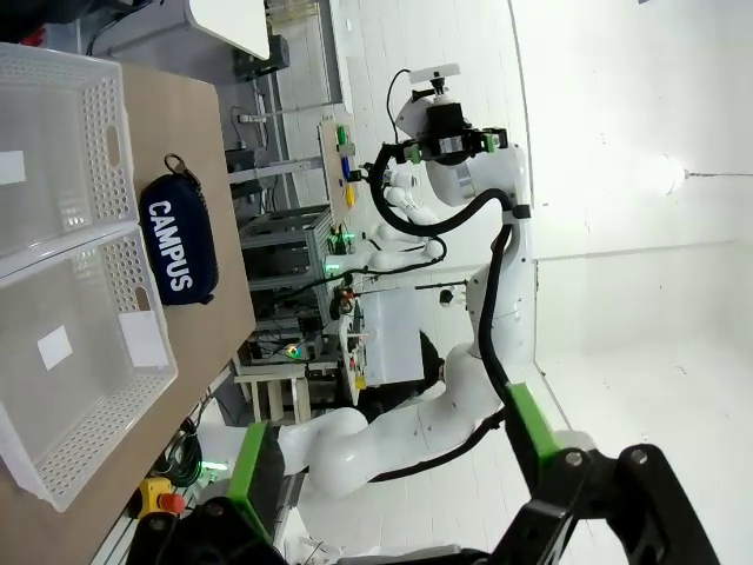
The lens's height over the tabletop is 40.4 cm.
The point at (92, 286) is 0.0 cm above the tabletop.
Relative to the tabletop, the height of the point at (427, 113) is 45.0 cm.
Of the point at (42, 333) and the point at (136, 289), the point at (136, 289) is higher.
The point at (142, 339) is 3.4 cm above the tabletop.
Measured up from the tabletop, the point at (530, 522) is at 42.5 cm.
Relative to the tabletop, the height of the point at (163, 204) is 4.4 cm.
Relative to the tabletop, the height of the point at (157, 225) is 2.7 cm.
